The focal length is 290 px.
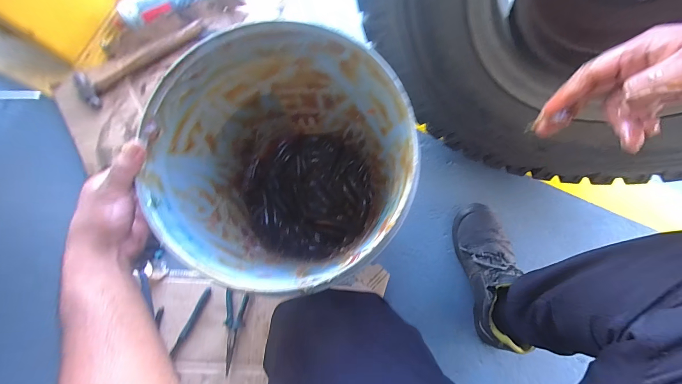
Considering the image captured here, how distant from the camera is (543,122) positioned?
299 mm

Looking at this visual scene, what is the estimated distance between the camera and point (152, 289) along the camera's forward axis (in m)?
0.634

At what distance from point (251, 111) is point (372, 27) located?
0.819 feet

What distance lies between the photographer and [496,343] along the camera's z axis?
21.39 inches

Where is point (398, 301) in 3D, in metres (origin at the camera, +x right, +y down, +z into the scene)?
(0.123, 0.235, 0.629)

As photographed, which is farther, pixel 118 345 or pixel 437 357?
pixel 437 357

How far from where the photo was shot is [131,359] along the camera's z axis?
0.812 ft

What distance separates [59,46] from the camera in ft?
2.526

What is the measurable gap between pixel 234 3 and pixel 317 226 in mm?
652

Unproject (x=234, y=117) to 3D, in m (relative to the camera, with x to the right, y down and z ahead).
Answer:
(-0.175, -0.121, 0.478)

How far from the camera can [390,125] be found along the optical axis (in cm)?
39.5

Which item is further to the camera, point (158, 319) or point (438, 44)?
point (158, 319)

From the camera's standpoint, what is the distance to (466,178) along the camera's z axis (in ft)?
2.248

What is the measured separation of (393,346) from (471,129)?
398 mm

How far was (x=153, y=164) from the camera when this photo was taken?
1.113ft

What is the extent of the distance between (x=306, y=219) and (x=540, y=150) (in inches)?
18.35

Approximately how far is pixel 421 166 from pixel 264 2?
0.602 m

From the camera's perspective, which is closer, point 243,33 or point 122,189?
point 122,189

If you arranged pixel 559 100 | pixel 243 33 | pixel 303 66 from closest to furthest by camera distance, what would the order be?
1. pixel 559 100
2. pixel 243 33
3. pixel 303 66

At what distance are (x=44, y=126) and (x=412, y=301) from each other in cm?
100.1

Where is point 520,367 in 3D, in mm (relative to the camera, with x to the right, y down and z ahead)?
(369, 358, 601)

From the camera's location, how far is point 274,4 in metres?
0.784

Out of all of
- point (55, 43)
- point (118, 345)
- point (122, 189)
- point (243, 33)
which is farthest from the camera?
point (55, 43)
